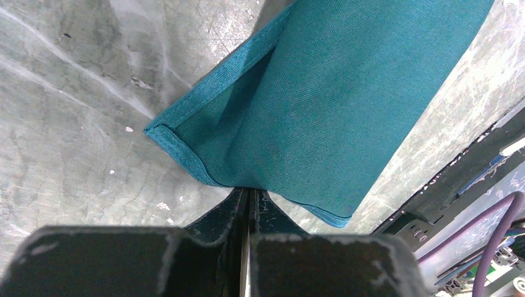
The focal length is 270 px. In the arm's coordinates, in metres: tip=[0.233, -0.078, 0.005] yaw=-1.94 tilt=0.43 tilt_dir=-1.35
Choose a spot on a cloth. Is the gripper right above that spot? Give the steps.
Cloth: pixel (292, 123)
Going straight down, the gripper lands at: (250, 179)
Gap right in the picture: about 0.011 m
Gap up in the picture: about 0.048 m
Picture right, in the arm's axes = (cos(yaw), sin(yaw)) = (cos(-1.94), sin(-1.94)) = (-0.361, -0.933)
Picture up, in the arm's axes = (-sin(yaw), cos(yaw)) = (0.933, -0.361)
Move = gap right * picture right + gap up * picture up = 0.011 * (-0.361, -0.933) + 0.048 * (0.933, -0.361) = (0.041, -0.028) m
Target = tip + move = (0.233, -0.078) + (0.041, -0.028) = (0.274, -0.106) m
Distance to move = sqrt(0.041^2 + (-0.028)^2) = 0.050 m
Lined up (within 0.02 m)? 0.050 >= 0.02, so no
